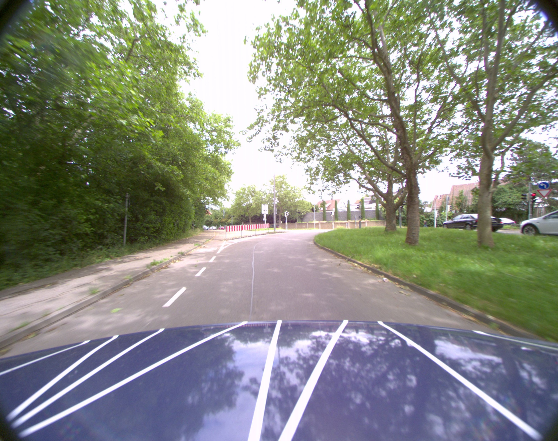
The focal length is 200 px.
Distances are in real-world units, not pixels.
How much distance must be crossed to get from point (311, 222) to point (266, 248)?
150 ft

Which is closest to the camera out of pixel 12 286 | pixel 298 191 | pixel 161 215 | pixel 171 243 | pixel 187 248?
pixel 12 286

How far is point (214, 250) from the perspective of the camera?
1150 cm

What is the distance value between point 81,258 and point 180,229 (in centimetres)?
1215

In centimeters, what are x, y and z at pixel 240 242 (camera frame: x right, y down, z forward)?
(-308, 155, 1509)

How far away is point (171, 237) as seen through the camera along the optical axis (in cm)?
1398

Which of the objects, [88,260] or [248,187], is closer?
[88,260]

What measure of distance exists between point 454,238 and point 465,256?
4.73m

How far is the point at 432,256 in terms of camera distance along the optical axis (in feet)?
22.3

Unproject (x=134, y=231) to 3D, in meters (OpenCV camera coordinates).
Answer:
(-7.62, 0.44, 10.24)

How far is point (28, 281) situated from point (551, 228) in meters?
19.8

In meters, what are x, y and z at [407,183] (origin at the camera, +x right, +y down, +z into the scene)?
(5.48, -1.68, 8.44)

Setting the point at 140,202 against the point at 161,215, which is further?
the point at 161,215

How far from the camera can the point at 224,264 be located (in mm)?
7495

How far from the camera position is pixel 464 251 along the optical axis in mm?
7421

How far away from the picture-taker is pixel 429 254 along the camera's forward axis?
713 cm

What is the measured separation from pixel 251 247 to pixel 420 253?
8.53 metres

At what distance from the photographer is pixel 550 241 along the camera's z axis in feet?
25.2

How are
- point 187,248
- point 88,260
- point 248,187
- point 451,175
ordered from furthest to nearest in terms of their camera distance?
point 248,187 → point 187,248 → point 451,175 → point 88,260

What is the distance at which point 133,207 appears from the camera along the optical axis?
10.6 metres

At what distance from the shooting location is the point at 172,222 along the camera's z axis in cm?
1366

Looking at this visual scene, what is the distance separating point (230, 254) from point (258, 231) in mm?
19570

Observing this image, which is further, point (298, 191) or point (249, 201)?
point (249, 201)
